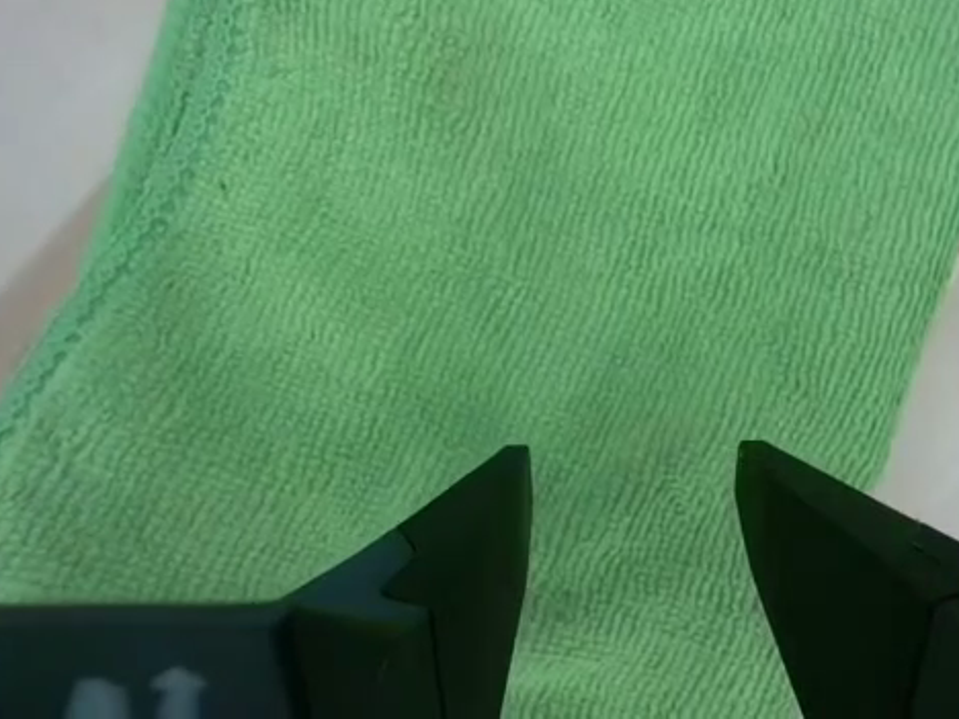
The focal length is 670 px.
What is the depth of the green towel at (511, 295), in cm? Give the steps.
Real size ≈ 15.1 cm
Edge pixels: (105, 214), (908, 376)
Size in the image = sqrt((908 - 105)^2 + (376 - 214)^2) = 819 px
Distance from the camera = focal length * real size / size in the image = 670 * 15.1 / 819 = 12.4 cm
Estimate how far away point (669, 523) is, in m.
0.126
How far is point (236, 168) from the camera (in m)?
0.117
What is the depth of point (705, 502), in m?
0.127
